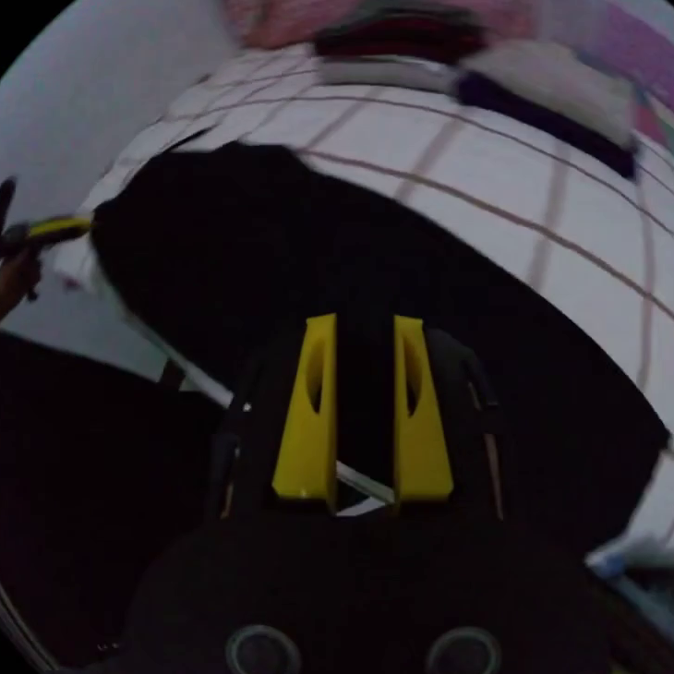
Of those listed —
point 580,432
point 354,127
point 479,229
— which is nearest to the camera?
point 580,432

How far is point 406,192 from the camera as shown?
1.298 feet

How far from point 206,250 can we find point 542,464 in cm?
59.2

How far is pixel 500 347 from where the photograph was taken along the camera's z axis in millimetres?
283

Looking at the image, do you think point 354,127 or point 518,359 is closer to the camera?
point 518,359

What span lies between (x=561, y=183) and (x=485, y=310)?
373mm

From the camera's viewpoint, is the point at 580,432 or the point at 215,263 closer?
the point at 580,432

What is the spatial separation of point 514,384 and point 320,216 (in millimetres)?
358

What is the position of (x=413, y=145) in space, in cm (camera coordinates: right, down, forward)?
(14.3, -39.3, 43.1)

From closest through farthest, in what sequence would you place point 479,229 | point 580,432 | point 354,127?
point 580,432, point 479,229, point 354,127

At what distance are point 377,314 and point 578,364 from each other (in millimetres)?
286

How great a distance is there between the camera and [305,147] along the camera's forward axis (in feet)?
1.633

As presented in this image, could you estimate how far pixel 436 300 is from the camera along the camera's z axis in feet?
1.040

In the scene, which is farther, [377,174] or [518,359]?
[377,174]

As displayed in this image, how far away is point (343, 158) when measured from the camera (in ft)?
1.500

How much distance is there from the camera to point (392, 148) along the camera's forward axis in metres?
0.439

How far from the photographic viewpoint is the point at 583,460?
0.210 metres

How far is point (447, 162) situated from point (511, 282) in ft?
0.906

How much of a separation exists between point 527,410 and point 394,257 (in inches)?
10.46

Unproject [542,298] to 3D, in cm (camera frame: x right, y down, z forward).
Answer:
(28.3, -5.8, 28.6)

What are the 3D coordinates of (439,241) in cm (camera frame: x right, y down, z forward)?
(14.6, -14.1, 34.3)

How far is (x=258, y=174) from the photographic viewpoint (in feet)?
1.431

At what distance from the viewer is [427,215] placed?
37.3 centimetres
